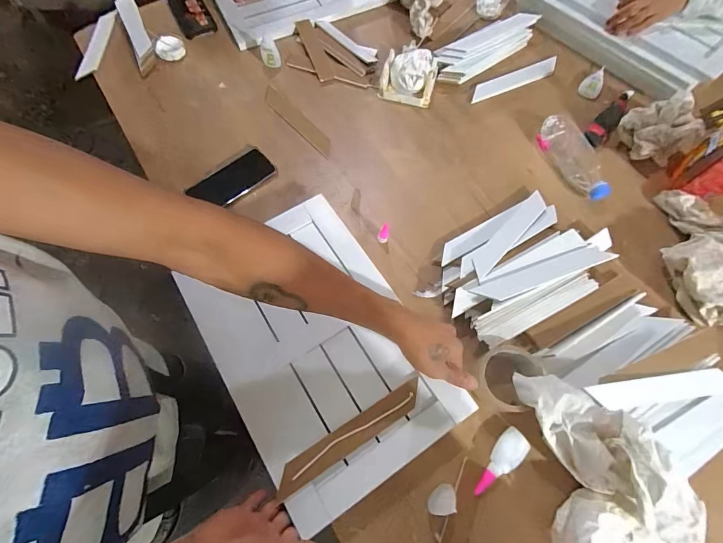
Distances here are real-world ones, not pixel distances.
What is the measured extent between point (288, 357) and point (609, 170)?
0.68m

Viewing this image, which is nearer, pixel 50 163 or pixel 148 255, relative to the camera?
pixel 50 163

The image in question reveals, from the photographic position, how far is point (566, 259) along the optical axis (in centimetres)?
56.2

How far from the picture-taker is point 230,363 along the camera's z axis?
0.50 metres

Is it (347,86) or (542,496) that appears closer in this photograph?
(542,496)

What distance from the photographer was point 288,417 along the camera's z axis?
480 mm

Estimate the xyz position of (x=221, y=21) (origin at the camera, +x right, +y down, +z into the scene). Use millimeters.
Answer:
(-341, -610, 866)

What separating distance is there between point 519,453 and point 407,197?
453 millimetres

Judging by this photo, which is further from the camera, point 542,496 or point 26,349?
point 542,496

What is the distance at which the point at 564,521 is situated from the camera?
45.5cm

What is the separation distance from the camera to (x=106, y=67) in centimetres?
80.3

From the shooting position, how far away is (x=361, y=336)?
0.53 metres

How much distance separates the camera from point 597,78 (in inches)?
30.53

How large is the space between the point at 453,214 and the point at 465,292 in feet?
0.56

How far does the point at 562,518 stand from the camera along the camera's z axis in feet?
1.51

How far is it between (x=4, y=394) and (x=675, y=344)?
75.2 cm

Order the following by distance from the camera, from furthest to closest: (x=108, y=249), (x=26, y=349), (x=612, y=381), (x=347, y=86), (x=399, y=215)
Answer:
(x=347, y=86)
(x=399, y=215)
(x=612, y=381)
(x=108, y=249)
(x=26, y=349)

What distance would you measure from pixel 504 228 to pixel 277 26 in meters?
0.72

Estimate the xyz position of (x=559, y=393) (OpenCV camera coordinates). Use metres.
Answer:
(0.258, 0.159, 0.462)

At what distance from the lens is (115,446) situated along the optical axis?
0.895ft

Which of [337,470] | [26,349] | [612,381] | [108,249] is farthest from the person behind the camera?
[612,381]

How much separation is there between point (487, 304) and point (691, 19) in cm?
77.3

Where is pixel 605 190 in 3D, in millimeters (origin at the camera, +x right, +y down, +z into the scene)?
(440, -145, 640)
